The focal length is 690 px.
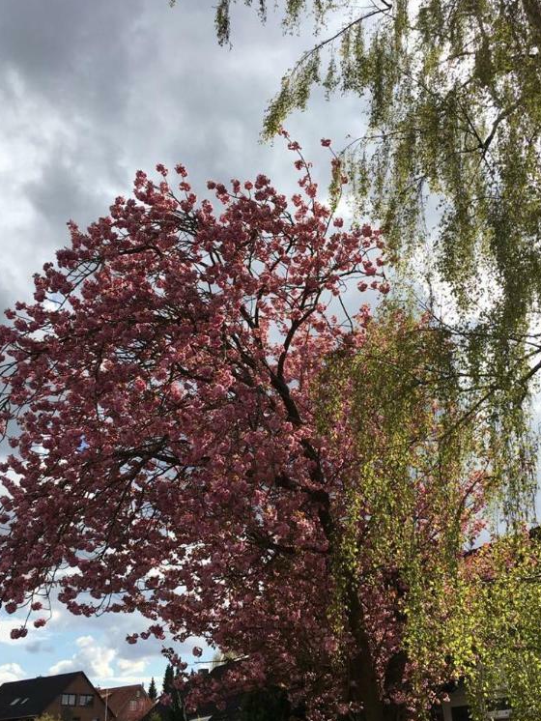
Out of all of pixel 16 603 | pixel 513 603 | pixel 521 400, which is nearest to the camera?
pixel 521 400

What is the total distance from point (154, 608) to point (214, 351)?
4132 millimetres

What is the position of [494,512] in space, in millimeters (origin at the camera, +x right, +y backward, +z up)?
(1664, -5057, -1132)

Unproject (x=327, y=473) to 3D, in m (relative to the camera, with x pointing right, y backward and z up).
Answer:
(0.84, -10.12, -1.67)

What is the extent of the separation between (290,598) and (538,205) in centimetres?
707

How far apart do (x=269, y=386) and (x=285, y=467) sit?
1231 millimetres

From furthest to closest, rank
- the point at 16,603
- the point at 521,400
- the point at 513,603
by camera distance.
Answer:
1. the point at 16,603
2. the point at 513,603
3. the point at 521,400

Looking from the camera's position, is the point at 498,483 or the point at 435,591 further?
the point at 435,591

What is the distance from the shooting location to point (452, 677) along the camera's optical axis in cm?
1075

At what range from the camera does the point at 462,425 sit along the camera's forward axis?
18.1 ft

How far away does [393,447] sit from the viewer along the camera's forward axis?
598 centimetres

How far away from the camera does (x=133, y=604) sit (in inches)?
400

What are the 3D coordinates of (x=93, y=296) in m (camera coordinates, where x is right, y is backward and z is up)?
(-2.52, -9.81, 0.91)

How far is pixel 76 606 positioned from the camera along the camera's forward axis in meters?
9.92

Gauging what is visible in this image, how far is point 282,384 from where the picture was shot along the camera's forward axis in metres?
9.90

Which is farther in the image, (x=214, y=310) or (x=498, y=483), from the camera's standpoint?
(x=214, y=310)

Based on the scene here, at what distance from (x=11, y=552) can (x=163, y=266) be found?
4.28m

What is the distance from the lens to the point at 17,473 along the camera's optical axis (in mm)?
9763

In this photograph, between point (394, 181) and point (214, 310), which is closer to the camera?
point (394, 181)

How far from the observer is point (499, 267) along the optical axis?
5119 millimetres

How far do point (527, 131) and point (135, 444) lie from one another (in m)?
6.13

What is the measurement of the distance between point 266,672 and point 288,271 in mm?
6188

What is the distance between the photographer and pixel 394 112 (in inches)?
264
